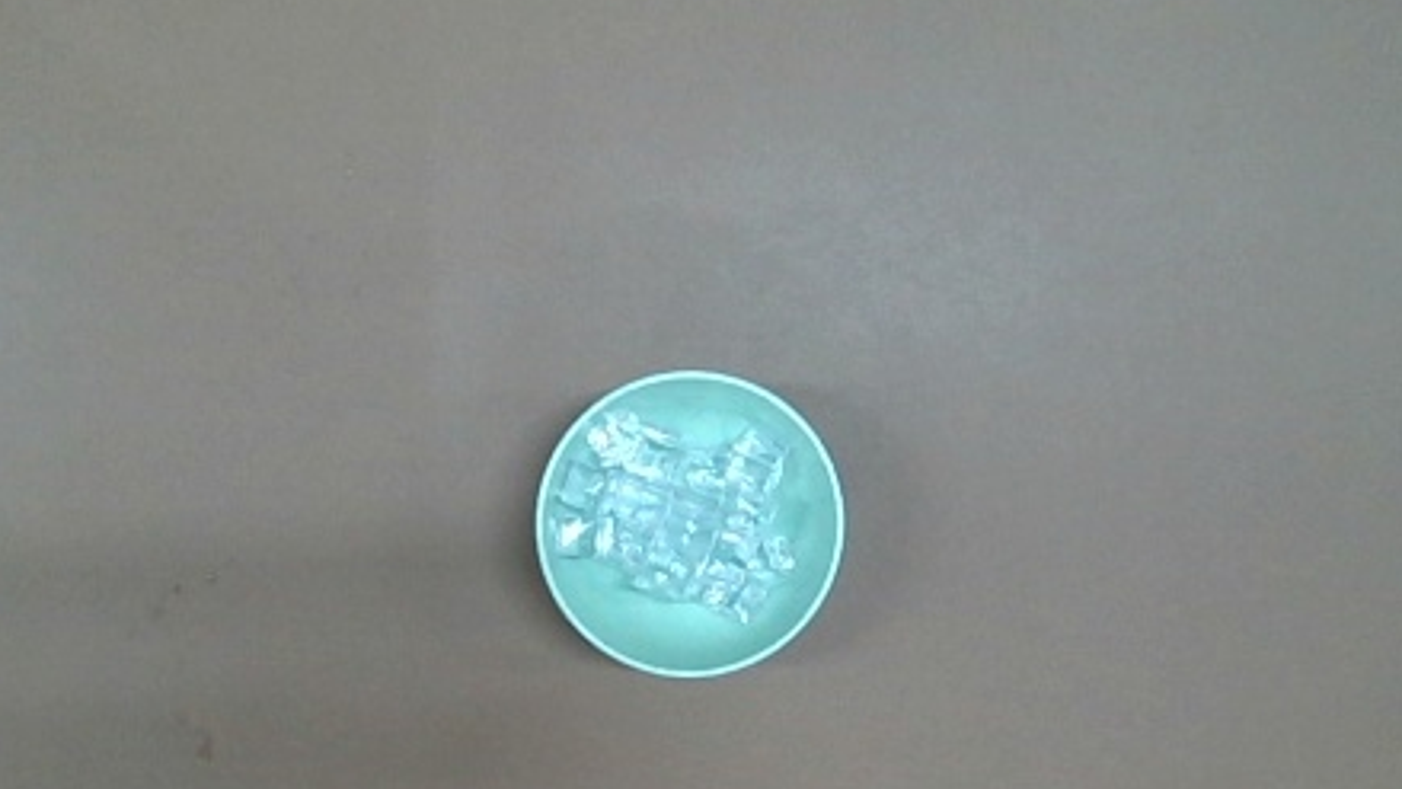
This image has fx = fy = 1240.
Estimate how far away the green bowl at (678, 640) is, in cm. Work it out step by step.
True span ≈ 13.7 cm
Opposite edges: (691, 372), (691, 675)
Apparent span = 675 - 372 = 303 px
Distance = focal length * true span / apparent span = 1240 * 13.7 / 303 = 56.1 cm
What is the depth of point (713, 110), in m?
0.56
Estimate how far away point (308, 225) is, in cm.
57.0
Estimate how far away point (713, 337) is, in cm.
58.1
